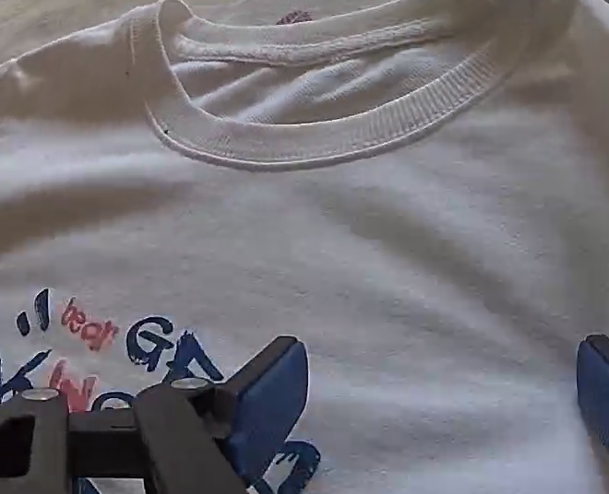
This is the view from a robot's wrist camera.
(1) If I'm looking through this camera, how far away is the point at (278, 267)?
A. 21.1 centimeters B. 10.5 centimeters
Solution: A
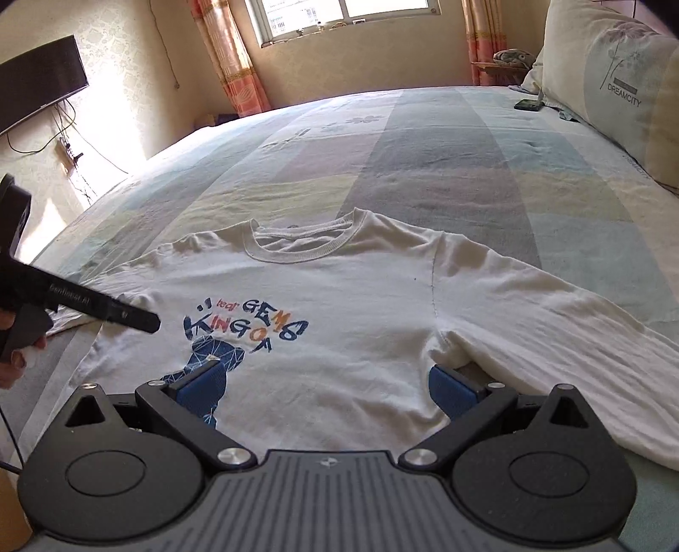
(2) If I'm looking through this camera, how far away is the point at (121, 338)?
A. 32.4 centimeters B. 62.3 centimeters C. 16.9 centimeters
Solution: A
